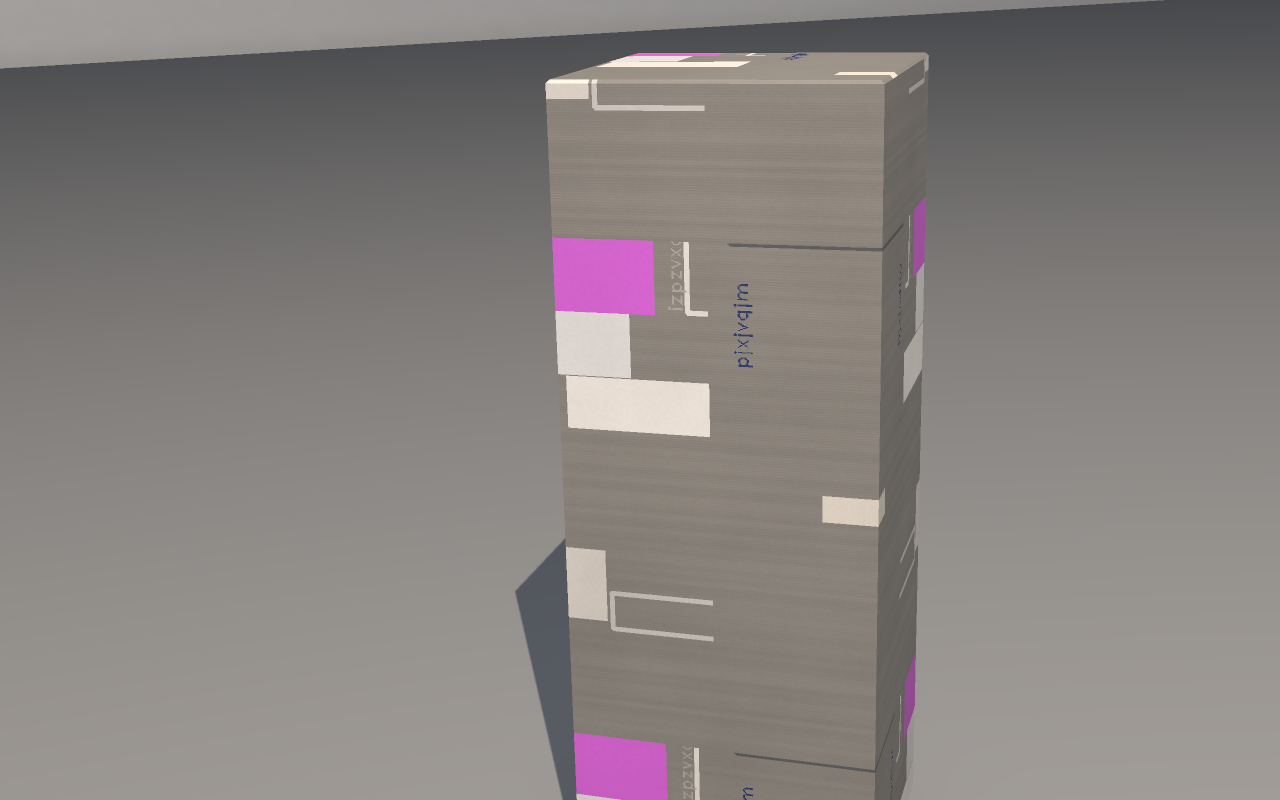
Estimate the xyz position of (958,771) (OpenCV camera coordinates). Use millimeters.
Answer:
(93, 108, 480)

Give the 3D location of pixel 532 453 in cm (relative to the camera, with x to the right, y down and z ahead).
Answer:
(-5.1, 2.5, 77.4)

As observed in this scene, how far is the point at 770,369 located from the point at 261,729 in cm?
23.2

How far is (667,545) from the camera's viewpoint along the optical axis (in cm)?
39.7

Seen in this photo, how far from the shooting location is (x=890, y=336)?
1.248 feet

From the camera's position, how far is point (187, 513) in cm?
70.8

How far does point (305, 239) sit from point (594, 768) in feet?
3.114

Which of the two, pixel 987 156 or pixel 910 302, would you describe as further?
pixel 987 156

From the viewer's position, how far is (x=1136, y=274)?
43.44 inches

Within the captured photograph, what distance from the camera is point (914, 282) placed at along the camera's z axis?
0.414 metres

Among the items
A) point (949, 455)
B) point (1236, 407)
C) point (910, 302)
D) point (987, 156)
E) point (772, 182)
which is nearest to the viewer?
point (772, 182)

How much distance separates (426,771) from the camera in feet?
1.603

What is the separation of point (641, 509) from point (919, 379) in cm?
8.8

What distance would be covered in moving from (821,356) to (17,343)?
2.501 ft

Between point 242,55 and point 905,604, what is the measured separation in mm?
2913

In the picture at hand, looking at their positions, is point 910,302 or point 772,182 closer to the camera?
point 772,182

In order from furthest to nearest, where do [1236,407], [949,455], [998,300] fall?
[998,300]
[1236,407]
[949,455]

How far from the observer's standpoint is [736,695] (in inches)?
15.88

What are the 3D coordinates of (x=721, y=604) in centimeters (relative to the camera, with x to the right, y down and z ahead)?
(2.0, 4.9, 39.8)

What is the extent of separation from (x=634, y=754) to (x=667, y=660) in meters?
0.029

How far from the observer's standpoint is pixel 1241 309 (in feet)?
3.289

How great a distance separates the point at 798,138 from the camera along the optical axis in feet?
1.181
